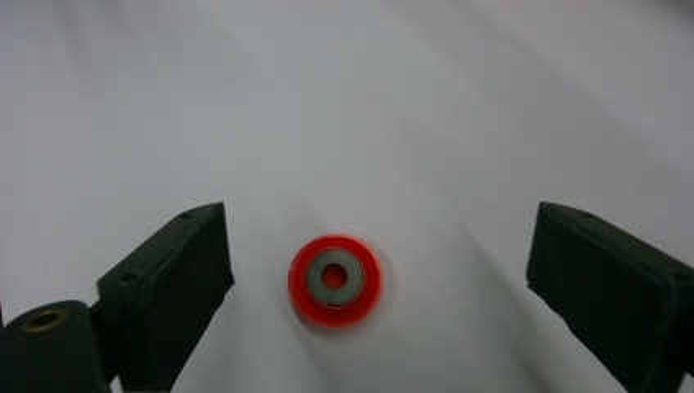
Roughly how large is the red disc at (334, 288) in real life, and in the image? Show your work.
Actual size ≈ 2.8 cm
Edges: (334, 234), (334, 326)
Size in pixels = 326 - 234 = 92 px
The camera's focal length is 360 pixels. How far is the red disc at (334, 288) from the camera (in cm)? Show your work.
Depth = focal length · actual size / size in pixels = 360 · 2.8 / 92 = 11.0 cm
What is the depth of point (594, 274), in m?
0.070
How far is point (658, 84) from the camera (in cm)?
14.7
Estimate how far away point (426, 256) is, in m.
0.118
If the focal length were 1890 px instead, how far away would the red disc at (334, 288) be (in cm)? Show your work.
Depth = focal length · actual size / size in pixels = 1890 · 2.8 / 92 = 57.5 cm
